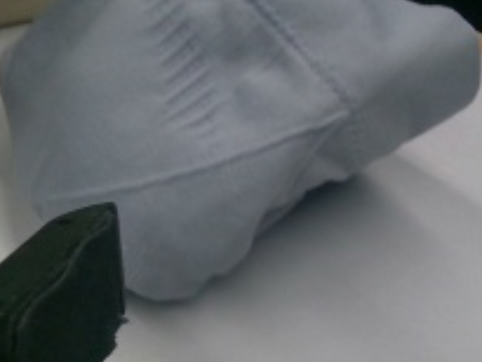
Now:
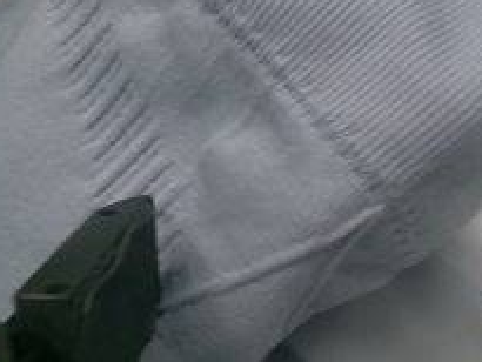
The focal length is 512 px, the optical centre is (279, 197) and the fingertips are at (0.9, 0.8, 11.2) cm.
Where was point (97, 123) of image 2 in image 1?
[169, 62]
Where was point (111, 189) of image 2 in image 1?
[177, 101]
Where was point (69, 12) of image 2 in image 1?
out of view
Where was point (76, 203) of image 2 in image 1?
[153, 108]
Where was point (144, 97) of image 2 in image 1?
[202, 49]
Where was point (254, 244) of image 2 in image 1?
[273, 127]
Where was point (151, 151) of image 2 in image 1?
[203, 82]
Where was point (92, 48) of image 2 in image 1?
[170, 17]
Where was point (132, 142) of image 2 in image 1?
[192, 75]
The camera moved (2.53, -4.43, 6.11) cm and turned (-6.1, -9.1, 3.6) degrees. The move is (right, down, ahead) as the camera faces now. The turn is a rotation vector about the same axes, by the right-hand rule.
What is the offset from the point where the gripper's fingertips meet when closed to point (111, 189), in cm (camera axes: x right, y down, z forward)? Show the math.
Match in image 1: (177, 101)
Lens distortion: small
With the camera's turn undone = (177, 101) rotated by (6.1, 9.1, -3.6) degrees = (251, 50)
Shift in x = 251 - 111 = 140 px
Pixels from centre = 251 - 279 = -28 px
Depth = (focal length * move right - pixels from centre * move ahead) / shift = (512 * 2.53 - (-28) * 6.11) / 140 = (1295.36 - (-171.08)) / 140 = 1466.44 / 140 = 10.5 cm
Right of the camera = (x - centre x) * depth / focal length = (111 - 279) * 10.5 / 512 = -3.4 cm
Down from the camera = (y - centre y) * depth / focal length = (189 - 197) * 10.5 / 512 = -0.2 cm
From the fingertips = (right, down, depth) - fingertips = (-3.4, -0.2, 10.5) - (0.9, 0.8, 11.2) = (-4.3, -1.0, -0.7) cm
Between the fingers? maybe
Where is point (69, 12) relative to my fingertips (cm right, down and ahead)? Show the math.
Match in image 1: out of view, so can't triangulate
Depth: about 13.2 cm
Right of the camera = (x - centre x) * depth / focal length = (69 - 279) * 13.2 / 512 = -5.4 cm
Down from the camera = (y - centre y) * depth / focal length = (12 - 197) * 13.2 / 512 = -4.8 cm
From the fingertips = (right, down, depth) - fingertips = (-5.4, -4.8, 13.2) - (0.9, 0.8, 11.2) = (-6.3, -5.6, 2.0) cm
Between the fingers? no
